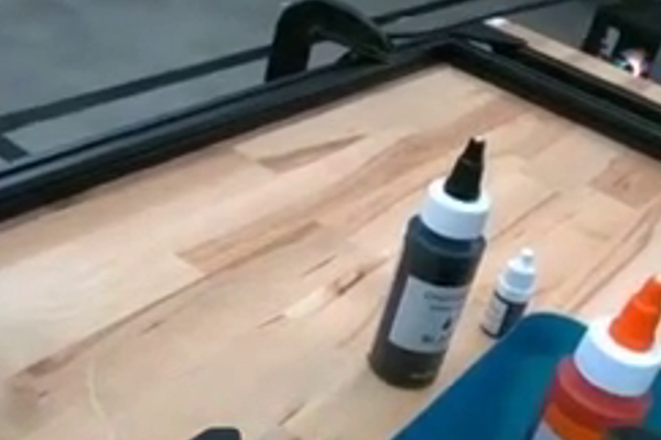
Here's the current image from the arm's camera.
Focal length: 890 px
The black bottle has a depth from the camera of 36.6 centimeters.
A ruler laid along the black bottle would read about 11.6 centimeters.
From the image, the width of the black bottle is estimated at 3.1 centimeters.
